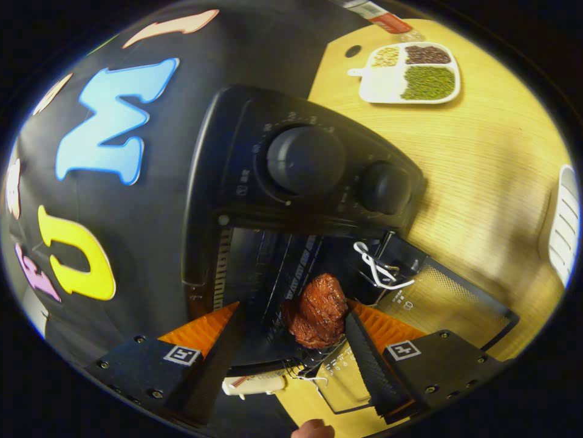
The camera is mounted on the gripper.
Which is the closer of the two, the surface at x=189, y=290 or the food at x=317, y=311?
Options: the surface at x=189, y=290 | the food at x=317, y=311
the surface at x=189, y=290
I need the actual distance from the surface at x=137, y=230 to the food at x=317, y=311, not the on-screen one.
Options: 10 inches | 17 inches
17 inches
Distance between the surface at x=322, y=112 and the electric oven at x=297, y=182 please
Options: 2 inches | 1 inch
2 inches
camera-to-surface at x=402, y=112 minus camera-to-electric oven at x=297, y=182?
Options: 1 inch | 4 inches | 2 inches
4 inches
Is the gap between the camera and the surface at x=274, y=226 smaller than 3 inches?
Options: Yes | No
No
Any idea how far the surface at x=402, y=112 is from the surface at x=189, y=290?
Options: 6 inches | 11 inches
11 inches
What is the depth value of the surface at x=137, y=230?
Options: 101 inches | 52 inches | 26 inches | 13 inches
13 inches
